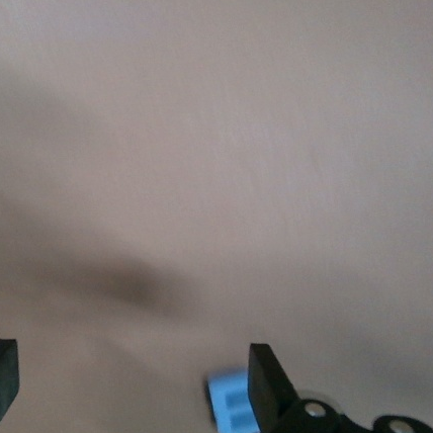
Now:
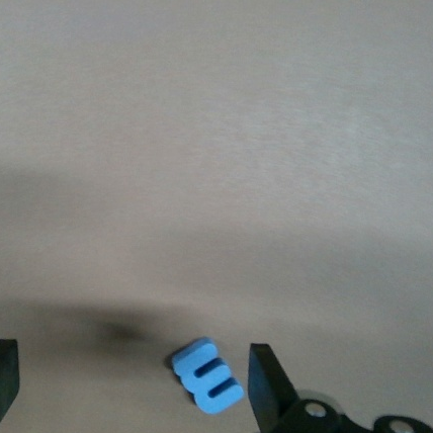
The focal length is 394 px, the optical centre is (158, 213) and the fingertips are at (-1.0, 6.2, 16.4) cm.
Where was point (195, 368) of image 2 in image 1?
[229, 400]
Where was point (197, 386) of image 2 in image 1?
[225, 416]
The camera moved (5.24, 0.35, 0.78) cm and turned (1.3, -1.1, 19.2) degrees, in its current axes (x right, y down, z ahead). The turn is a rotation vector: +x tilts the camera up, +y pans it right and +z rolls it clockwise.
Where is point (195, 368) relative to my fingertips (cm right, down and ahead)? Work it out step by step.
Same point in image 1: (229, 400)
Lens distortion: small
Corrected for the turn = (229, 400) rotated by (-1.3, 1.1, -19.2) degrees = (298, 376)
Parallax in x = 298 − 195 = 103 px
Pixels from centre = 298 − 158 = 140 px
Depth = (focal length × move right − pixels from centre × move ahead) ÷ parallax = (394 × 5.24 − 140 × 0.78) ÷ 103 = (2064.56 − 109.2) ÷ 103 = 1955.36 ÷ 103 = 19.0 cm
Right of the camera = (x − centre x) × depth ÷ focal length = (195 − 158) × 19.0 ÷ 394 = 1.8 cm
Down from the camera = (y − centre y) × depth ÷ focal length = (368 − 213) × 19.0 ÷ 394 = 7.5 cm
Offset = (right, down, depth) − fingertips = (1.8, 7.5, 19.0) − (-1.0, 6.2, 16.4) = (2.8, 1.3, 2.6) cm
Between the fingers? no
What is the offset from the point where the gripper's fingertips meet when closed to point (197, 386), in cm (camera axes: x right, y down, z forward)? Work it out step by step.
Same point in image 1: (225, 416)
Lens distortion: small
Corrected for the turn = (225, 416) rotated by (-1.3, 1.1, -19.2) degrees = (299, 393)
Parallax in x = 299 − 197 = 102 px
Pixels from centre = 299 − 158 = 141 px
Depth = (focal length × move right − pixels from centre × move ahead) ÷ parallax = (394 × 5.24 − 141 × 0.78) ÷ 102 = (2064.56 − 109.98) ÷ 102 = 1954.58 ÷ 102 = 19.2 cm
Right of the camera = (x − centre x) × depth ÷ focal length = (197 − 158) × 19.2 ÷ 394 = 1.9 cm
Down from the camera = (y − centre y) × depth ÷ focal length = (386 − 213) × 19.2 ÷ 394 = 8.4 cm
Offset = (right, down, depth) − fingertips = (1.9, 8.4, 19.2) − (-1.0, 6.2, 16.4) = (2.9, 2.2, 2.8) cm
Between the fingers? no
